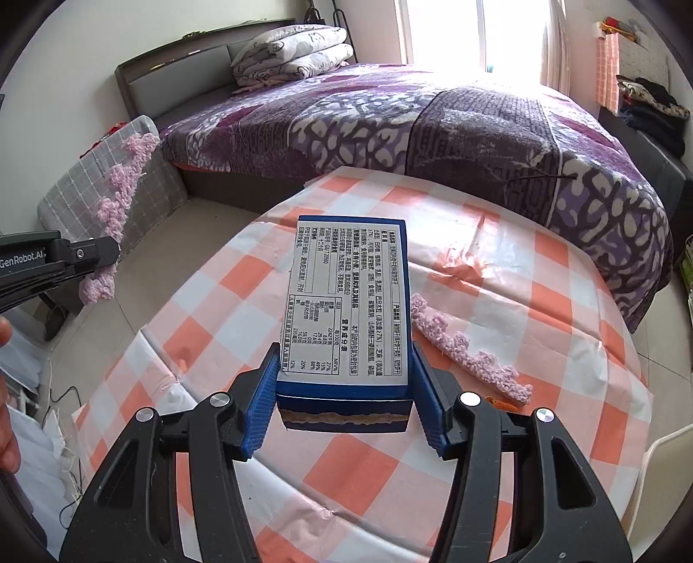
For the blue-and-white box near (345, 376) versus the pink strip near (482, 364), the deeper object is the pink strip.
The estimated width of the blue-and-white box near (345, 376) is 5.3 cm.
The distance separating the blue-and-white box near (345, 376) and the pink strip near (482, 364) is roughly 15.5 cm.
